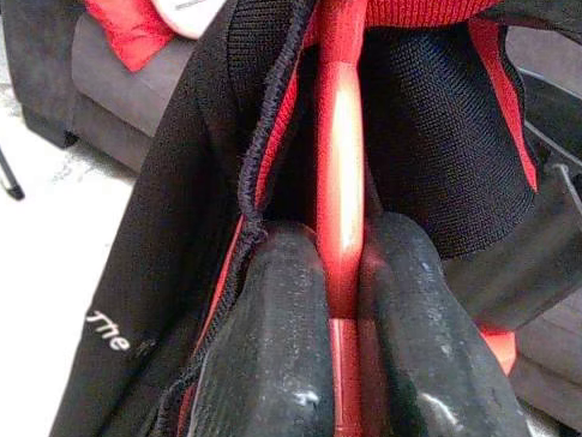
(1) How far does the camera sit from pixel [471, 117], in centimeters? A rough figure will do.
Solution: 12 cm
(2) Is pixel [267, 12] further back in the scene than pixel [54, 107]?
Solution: nope
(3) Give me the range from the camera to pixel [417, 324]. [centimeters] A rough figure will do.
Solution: 6 cm
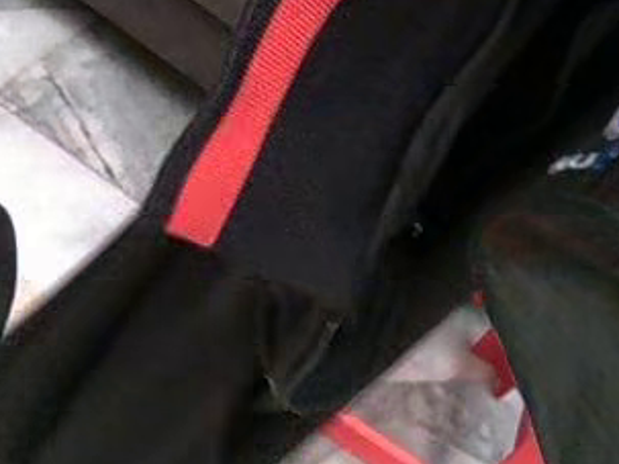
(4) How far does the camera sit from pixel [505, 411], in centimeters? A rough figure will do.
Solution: 118 cm
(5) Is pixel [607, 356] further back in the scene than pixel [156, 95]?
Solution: nope
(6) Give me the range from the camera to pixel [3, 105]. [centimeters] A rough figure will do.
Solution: 104 cm
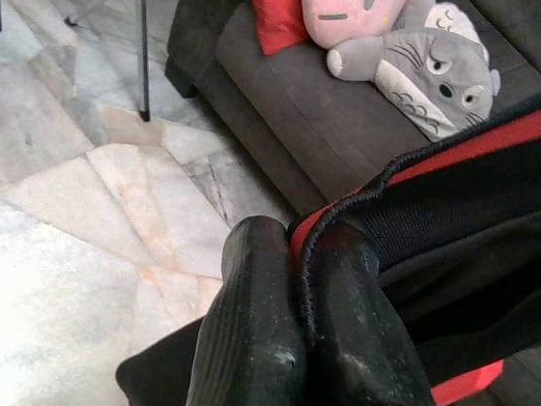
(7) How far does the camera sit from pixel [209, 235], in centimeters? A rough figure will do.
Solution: 100 cm
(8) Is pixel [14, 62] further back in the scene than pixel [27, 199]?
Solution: yep
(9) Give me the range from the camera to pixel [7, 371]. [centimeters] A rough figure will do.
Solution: 62 cm
